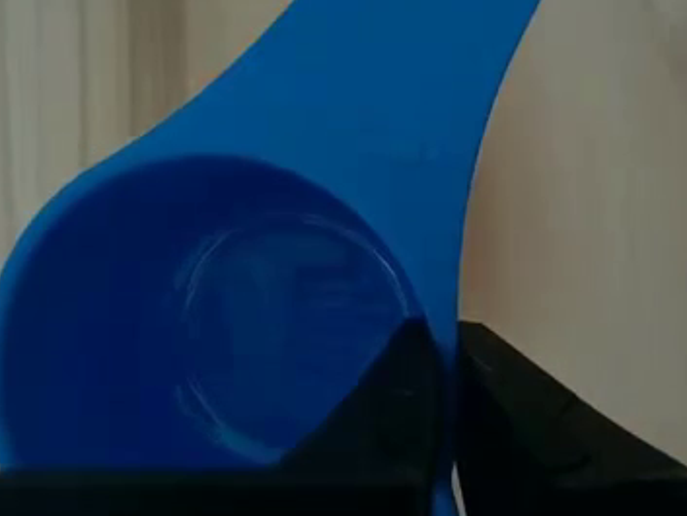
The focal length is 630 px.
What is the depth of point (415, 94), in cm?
10.0
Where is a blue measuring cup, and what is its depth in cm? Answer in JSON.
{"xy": [218, 275], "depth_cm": 13.4}
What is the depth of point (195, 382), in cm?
13.5
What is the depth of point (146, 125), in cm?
28.3
